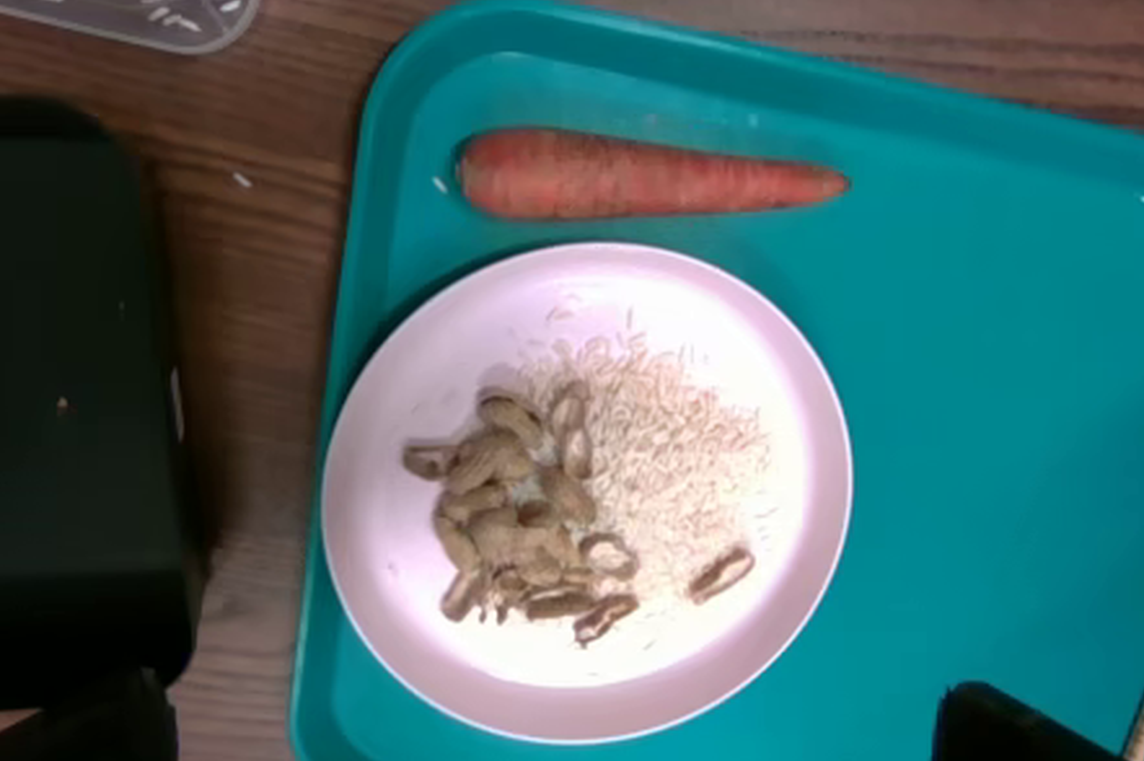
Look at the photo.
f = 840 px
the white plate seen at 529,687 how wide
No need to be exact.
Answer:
The white plate seen at 529,687 is roughly 7 in across.
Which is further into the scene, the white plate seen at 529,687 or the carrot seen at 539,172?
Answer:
Comparing the white plate seen at 529,687 with the carrot seen at 539,172, the object at greater depth is the white plate.
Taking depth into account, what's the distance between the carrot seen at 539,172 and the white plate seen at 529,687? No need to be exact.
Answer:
Measured in 3D, the distance from the carrot seen at 539,172 to the white plate seen at 529,687 is 8 in.
